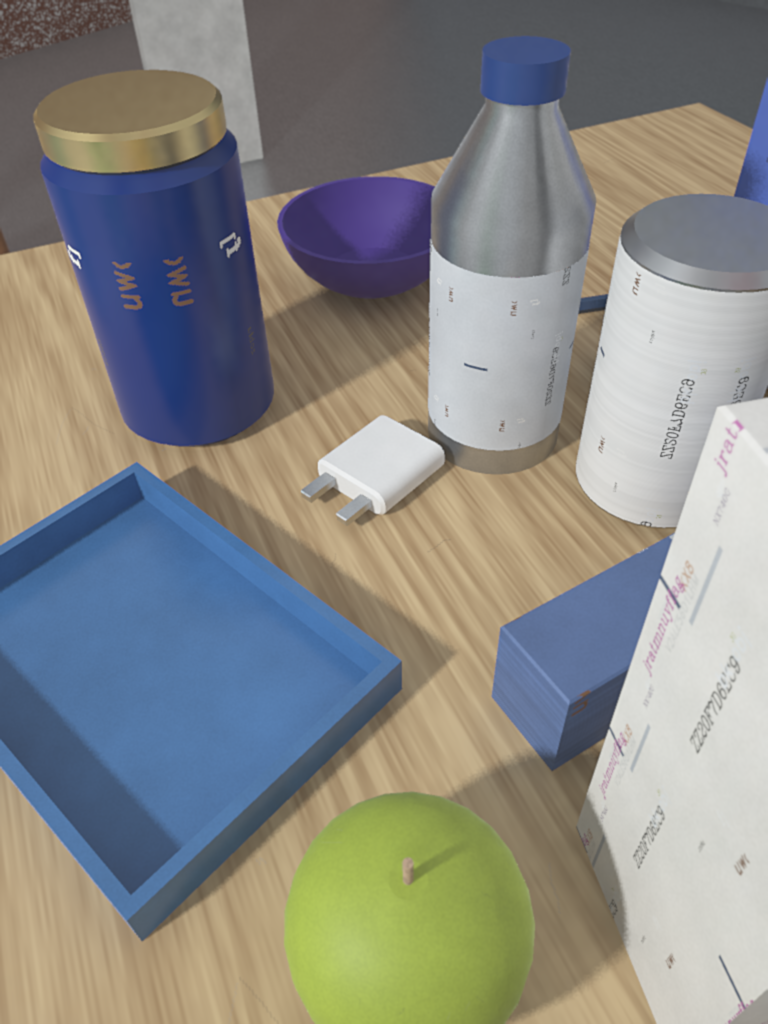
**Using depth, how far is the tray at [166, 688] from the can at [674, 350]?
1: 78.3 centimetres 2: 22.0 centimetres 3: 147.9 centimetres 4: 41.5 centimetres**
2

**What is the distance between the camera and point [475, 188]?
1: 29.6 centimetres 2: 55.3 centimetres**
1

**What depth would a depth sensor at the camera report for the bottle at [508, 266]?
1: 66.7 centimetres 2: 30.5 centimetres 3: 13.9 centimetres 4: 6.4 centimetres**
2

